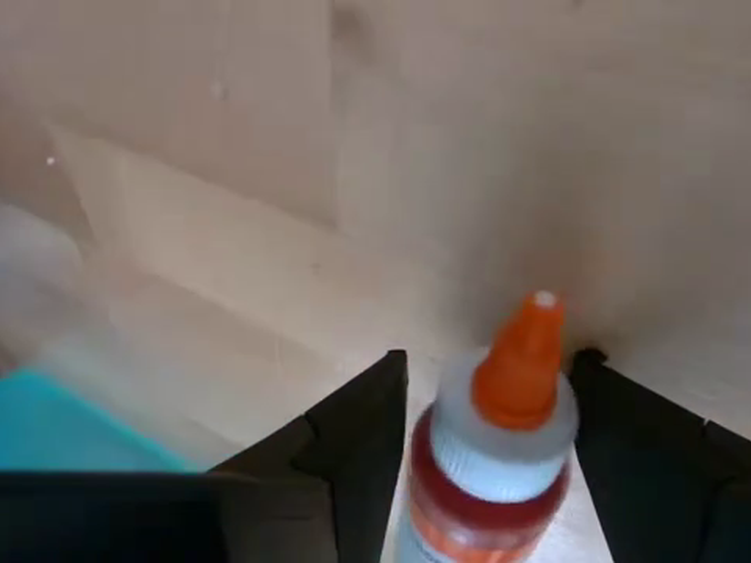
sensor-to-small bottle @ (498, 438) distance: 0.09m
